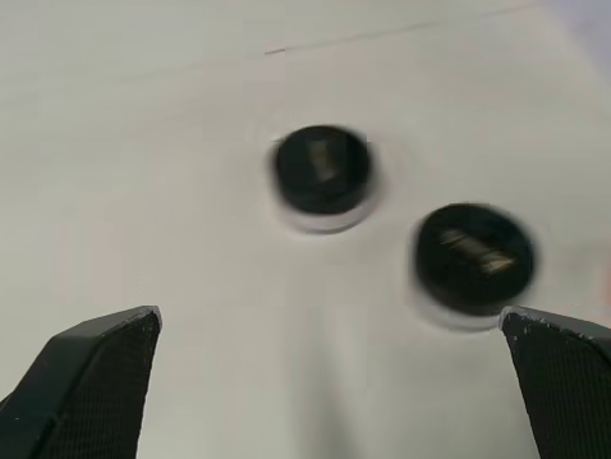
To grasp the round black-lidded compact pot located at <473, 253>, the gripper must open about 4.8 cm.
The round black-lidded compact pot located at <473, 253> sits 20.1 cm from the camera.
